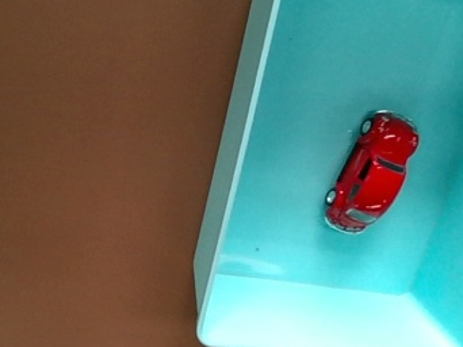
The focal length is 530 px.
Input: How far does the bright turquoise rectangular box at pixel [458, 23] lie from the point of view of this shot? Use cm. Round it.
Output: Around 44 cm.
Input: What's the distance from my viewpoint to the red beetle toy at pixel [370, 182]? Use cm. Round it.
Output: About 44 cm from the camera.
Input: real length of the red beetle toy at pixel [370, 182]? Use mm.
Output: About 111 mm, I think.
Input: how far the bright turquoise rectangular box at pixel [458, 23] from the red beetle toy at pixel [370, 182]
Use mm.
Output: 154 mm or so.
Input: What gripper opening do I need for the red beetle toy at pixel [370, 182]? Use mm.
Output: Probably around 49 mm.
